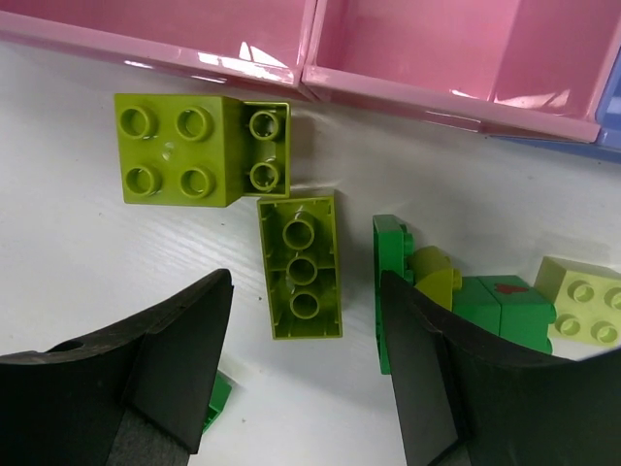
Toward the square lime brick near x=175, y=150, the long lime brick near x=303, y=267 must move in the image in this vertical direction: up.
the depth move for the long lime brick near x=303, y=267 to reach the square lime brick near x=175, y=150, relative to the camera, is closer
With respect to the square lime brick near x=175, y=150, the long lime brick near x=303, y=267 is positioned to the right in the frame.
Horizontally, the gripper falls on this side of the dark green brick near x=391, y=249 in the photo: left
